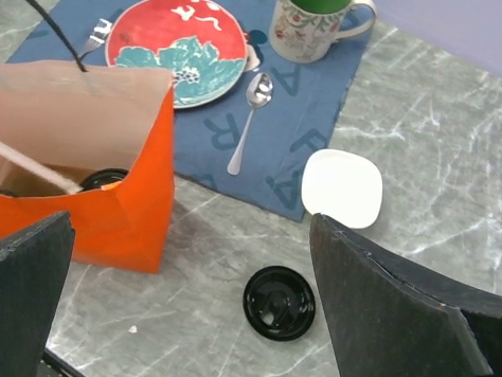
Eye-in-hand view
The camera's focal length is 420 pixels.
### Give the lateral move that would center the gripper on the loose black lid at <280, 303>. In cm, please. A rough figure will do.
10 cm to the right

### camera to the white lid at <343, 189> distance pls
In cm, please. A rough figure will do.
Around 54 cm

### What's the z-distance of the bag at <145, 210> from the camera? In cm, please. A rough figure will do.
Around 38 cm

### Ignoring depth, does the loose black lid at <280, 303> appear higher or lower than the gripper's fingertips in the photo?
Lower

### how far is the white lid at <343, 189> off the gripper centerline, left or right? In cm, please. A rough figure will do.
18 cm to the right

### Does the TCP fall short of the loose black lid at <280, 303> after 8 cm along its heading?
Yes

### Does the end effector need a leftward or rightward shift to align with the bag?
Left

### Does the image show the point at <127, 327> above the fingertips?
No

